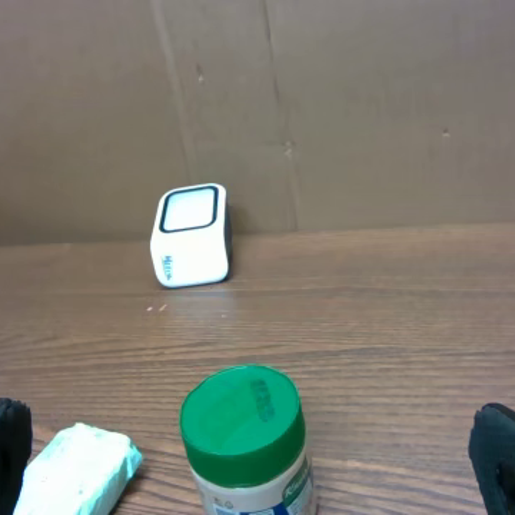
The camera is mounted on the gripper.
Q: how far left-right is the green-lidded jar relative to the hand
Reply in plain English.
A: My estimate is 6 millimeters to the left.
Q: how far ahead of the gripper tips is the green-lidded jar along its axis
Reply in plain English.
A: It's 113 millimeters.
